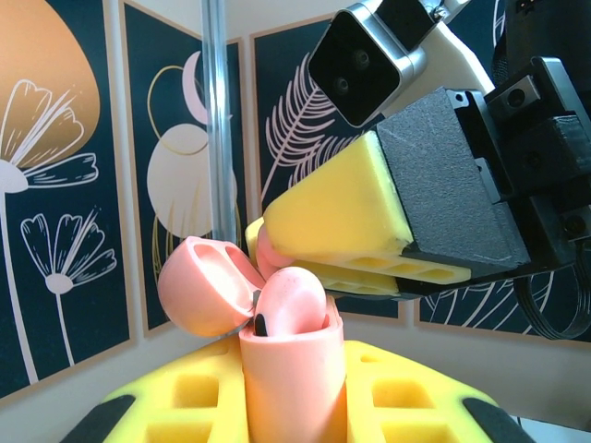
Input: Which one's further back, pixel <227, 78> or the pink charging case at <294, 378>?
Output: I'd go with pixel <227, 78>.
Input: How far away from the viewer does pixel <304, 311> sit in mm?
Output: The camera is 72 mm from pixel <304, 311>.
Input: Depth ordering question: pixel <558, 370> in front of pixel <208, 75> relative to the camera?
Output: yep
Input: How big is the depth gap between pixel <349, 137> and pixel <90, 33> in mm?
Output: Around 145 mm deeper.
